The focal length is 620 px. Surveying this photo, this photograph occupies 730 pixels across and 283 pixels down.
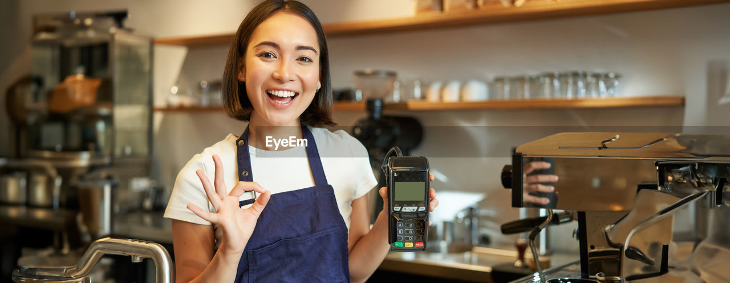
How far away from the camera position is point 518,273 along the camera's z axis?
6.75 ft

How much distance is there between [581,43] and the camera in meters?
2.36

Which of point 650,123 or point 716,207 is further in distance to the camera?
point 650,123

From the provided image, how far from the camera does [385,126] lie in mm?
2434

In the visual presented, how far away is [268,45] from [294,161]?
23 cm

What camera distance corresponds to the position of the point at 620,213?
1.04 metres

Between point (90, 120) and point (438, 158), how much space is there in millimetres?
1983

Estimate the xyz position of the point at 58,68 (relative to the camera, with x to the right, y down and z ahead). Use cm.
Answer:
(-178, -42, 360)

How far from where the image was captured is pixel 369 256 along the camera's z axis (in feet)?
3.85

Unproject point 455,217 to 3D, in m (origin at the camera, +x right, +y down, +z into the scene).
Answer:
(0.38, 0.31, 2.57)

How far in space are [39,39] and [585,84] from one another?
116 inches

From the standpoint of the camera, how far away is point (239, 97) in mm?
1085

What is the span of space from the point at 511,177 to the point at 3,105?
145 inches

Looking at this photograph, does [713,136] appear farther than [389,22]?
No

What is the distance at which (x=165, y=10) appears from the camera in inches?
122

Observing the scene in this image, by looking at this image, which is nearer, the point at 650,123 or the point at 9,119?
the point at 650,123

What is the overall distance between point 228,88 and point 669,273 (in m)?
0.84

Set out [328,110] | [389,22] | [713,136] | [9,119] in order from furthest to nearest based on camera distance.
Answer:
[9,119] > [389,22] > [328,110] > [713,136]

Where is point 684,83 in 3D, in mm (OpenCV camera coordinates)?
(1119, -203, 2170)

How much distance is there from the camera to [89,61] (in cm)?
348

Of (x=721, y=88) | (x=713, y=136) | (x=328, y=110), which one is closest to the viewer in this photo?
(x=713, y=136)

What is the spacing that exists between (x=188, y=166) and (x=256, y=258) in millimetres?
196

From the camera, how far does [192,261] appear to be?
3.35ft
